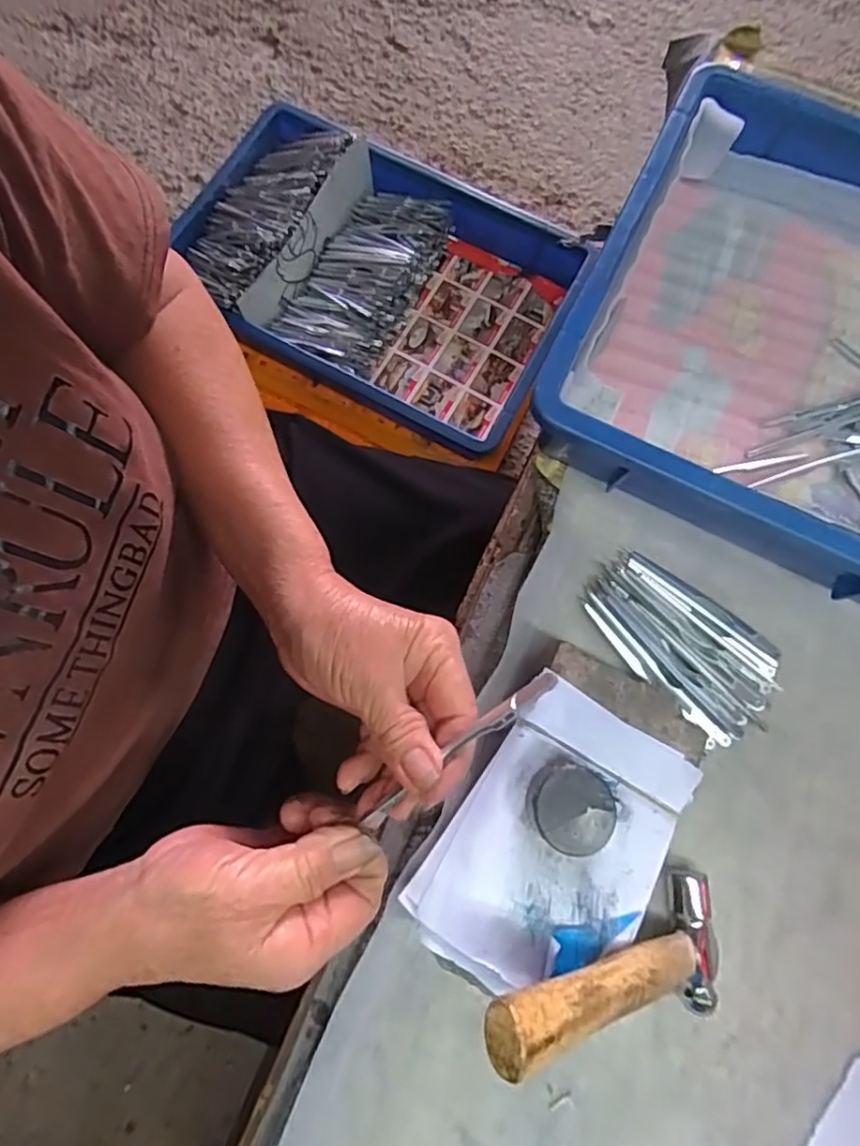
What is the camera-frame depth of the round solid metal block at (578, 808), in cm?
29.7
